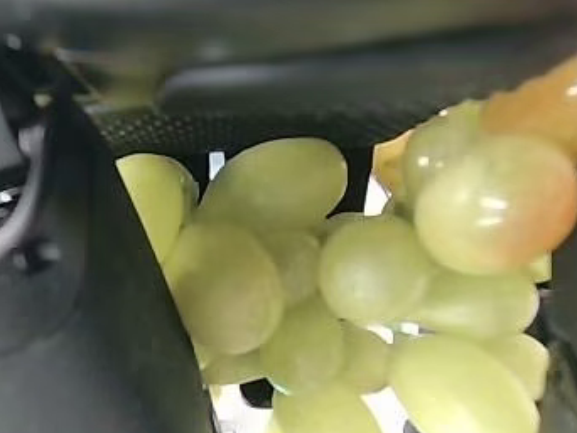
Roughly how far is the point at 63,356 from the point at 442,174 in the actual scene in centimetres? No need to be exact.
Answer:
7 cm
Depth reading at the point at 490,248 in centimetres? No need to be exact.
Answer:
8 cm
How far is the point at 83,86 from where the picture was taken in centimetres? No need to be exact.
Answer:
6 cm
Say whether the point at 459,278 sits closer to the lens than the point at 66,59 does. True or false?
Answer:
False
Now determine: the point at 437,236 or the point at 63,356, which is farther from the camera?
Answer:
The point at 437,236
